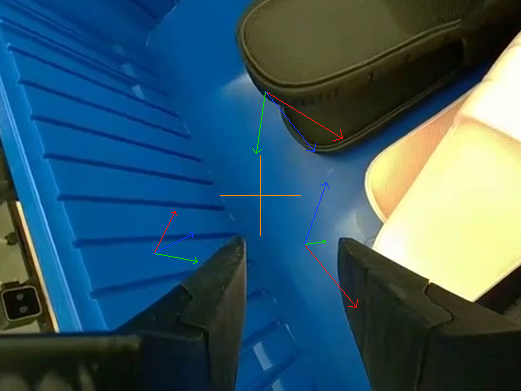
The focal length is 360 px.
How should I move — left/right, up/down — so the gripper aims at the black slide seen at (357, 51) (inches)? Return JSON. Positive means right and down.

{"right_in": 1.8, "down_in": -2.3}

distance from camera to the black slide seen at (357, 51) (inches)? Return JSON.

{"value_in": 8.8}

